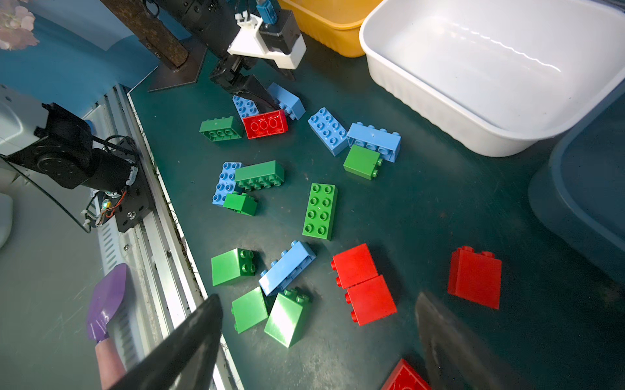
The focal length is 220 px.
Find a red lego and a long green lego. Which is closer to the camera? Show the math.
Red lego: at (474, 270), depth ≈ 19.6 cm
Long green lego: at (322, 199), depth ≈ 27.1 cm
Compare the depths: 19.6 < 27.1
Closer: red lego
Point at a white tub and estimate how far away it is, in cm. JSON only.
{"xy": [502, 69], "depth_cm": 28.1}
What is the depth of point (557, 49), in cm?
25.0
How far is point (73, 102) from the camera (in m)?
0.550
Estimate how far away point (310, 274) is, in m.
0.264
